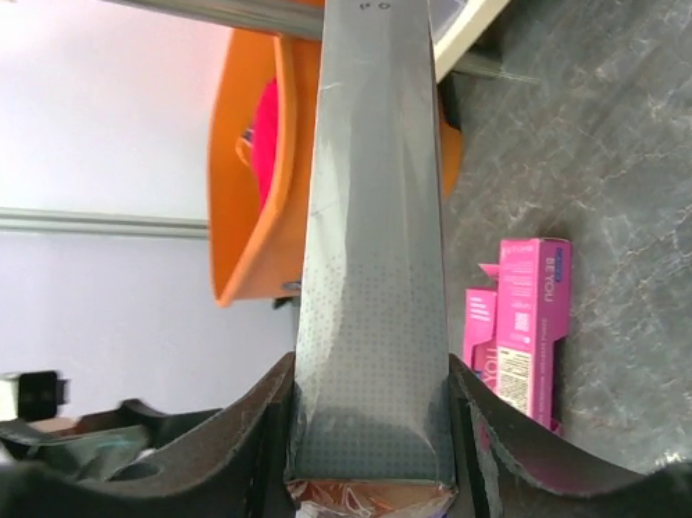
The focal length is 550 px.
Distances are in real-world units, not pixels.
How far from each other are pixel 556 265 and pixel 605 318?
4.5 cm

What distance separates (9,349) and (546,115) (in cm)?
88.0

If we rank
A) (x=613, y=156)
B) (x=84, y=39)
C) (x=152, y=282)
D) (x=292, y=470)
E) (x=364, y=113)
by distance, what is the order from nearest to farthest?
1. (x=292, y=470)
2. (x=364, y=113)
3. (x=613, y=156)
4. (x=84, y=39)
5. (x=152, y=282)

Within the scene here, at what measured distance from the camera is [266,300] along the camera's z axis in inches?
41.59

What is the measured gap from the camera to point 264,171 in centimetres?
69.2

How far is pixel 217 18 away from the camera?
1.188ft

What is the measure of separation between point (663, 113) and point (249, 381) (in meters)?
0.839

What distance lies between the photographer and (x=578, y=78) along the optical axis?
354 mm

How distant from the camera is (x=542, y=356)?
34.2cm

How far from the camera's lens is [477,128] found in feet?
1.515

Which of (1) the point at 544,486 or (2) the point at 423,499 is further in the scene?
(2) the point at 423,499

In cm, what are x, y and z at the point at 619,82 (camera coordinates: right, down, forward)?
(16.6, -10.7, 32.3)

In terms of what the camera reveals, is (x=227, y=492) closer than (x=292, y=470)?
Yes

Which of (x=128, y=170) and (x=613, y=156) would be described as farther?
(x=128, y=170)

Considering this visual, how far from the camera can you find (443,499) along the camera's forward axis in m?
0.110

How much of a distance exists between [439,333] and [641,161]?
24.7cm

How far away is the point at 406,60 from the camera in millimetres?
171

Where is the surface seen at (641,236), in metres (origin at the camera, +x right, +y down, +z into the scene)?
(0.170, -0.013, 0.303)

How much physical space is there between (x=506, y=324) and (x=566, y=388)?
0.058m

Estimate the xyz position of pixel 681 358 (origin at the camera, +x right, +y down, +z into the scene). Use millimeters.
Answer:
(179, 53, 275)

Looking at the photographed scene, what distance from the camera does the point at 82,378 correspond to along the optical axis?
0.905 m

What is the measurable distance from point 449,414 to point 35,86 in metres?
0.733

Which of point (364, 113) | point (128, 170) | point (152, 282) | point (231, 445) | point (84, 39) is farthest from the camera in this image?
point (152, 282)
